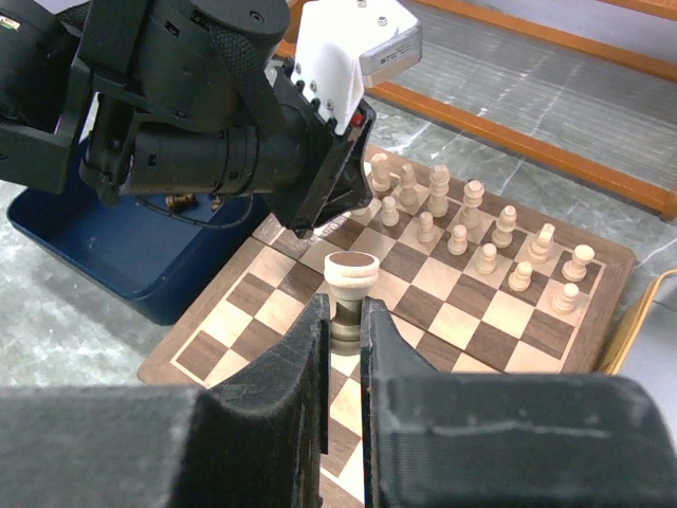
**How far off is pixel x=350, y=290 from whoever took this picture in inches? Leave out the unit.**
5.4

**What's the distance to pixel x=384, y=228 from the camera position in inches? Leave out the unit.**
15.7

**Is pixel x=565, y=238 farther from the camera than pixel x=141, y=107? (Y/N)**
Y

